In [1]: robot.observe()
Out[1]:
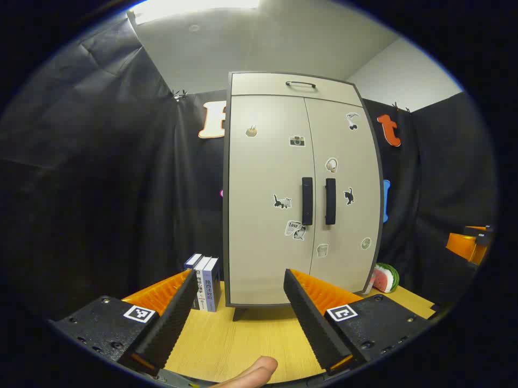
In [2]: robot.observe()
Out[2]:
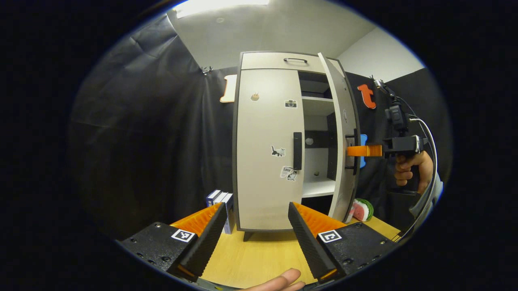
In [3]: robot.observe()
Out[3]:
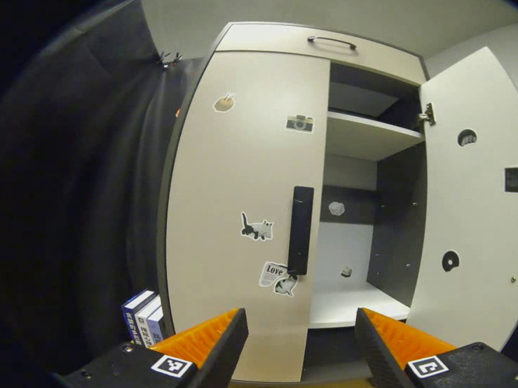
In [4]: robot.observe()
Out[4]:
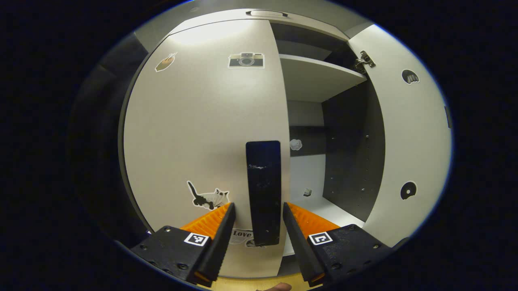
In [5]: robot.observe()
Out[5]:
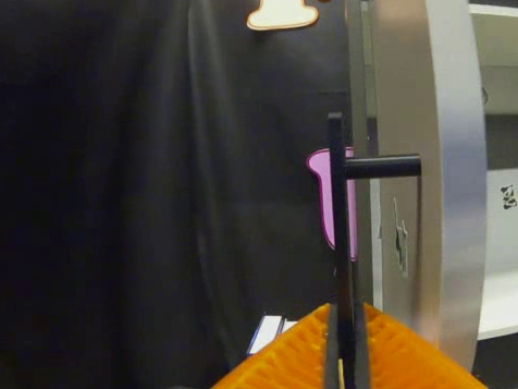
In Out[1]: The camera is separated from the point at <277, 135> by 0.475 m.
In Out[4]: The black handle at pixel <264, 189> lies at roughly 0.118 m from the camera.
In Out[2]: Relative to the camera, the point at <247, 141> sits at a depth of 0.450 m.
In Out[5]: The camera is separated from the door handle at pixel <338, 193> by 0.113 m.
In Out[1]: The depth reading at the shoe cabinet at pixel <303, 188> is 0.442 m.
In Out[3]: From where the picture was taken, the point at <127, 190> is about 0.762 m away.
